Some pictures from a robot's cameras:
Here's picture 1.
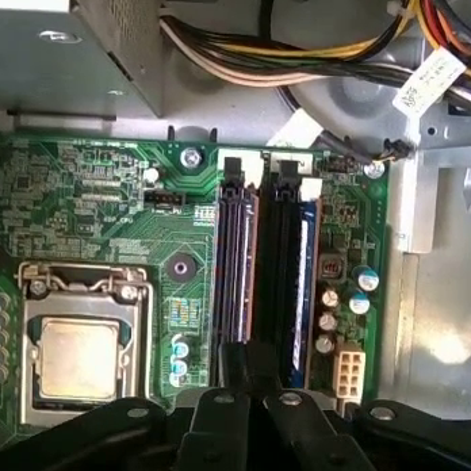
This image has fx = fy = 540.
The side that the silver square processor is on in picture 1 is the left.
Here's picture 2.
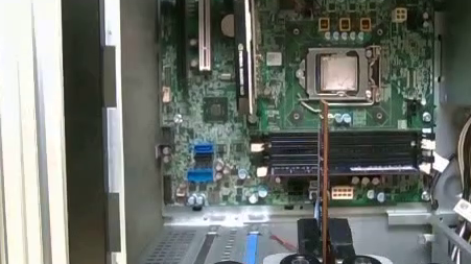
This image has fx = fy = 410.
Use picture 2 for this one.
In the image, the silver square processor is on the right.
